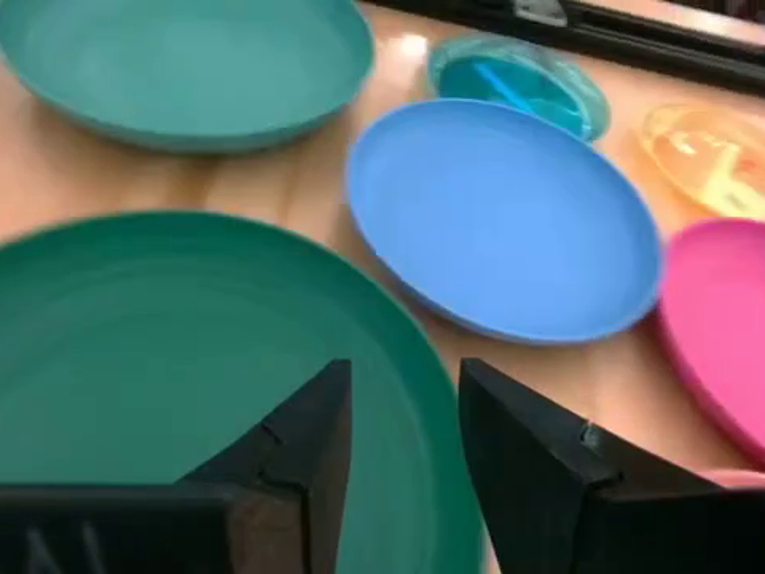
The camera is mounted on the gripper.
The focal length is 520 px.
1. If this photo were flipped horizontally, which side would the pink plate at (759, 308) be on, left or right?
left
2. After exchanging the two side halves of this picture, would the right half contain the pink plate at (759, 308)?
no
